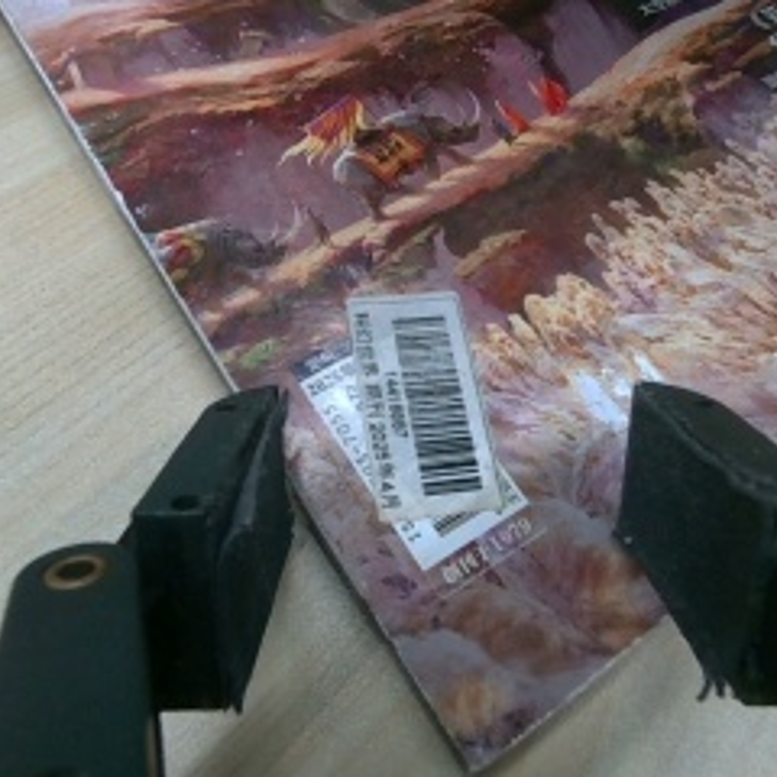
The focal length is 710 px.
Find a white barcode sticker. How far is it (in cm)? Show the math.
Position in the image: (419, 386)
Edges: (364, 413), (476, 396)
Size in pixels = √((476 - 364)² + (413 - 396)²) = 113 px
Real size ≈ 1.9 cm
Distance = focal length × real size / size in pixels = 710 × 1.9 / 113 = 11.9 cm
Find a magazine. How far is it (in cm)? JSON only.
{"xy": [717, 199], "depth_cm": 14.3}
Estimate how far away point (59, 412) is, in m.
0.11
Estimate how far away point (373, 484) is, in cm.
10.8
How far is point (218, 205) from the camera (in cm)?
12.9
